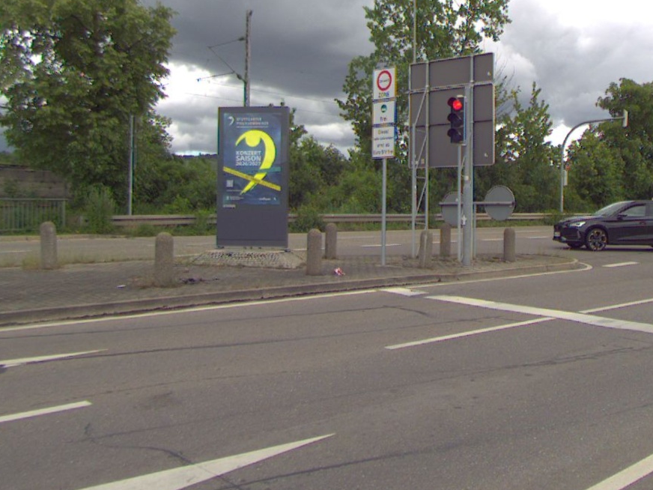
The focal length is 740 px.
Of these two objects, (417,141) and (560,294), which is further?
(417,141)

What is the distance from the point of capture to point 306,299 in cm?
1006

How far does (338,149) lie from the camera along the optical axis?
57.0 meters

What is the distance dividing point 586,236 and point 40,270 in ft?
49.7

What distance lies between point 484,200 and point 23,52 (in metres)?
16.4

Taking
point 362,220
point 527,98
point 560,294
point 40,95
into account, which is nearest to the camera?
point 560,294

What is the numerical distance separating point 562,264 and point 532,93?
109 feet

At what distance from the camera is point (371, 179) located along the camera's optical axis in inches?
1314

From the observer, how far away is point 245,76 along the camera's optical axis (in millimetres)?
35295

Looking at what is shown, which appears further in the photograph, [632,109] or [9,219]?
[632,109]

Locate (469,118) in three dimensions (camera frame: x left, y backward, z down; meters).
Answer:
(-3.14, -15.78, -2.67)

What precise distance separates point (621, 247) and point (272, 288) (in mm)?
12673

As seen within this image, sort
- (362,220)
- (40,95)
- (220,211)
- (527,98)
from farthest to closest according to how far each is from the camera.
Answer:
(527,98) → (362,220) → (40,95) → (220,211)

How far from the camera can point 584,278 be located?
503 inches

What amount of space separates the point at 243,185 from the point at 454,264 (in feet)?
14.2

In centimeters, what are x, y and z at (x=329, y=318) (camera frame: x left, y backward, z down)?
(-4, -866, 80)

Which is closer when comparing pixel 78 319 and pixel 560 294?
pixel 78 319

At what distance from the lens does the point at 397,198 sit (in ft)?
116

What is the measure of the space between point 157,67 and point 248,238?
42.6 feet

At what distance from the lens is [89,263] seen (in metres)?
12.9

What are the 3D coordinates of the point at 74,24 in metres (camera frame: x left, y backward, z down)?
(8.29, -24.81, -7.03)

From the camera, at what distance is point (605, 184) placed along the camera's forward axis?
167ft

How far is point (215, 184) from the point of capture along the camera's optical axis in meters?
14.6
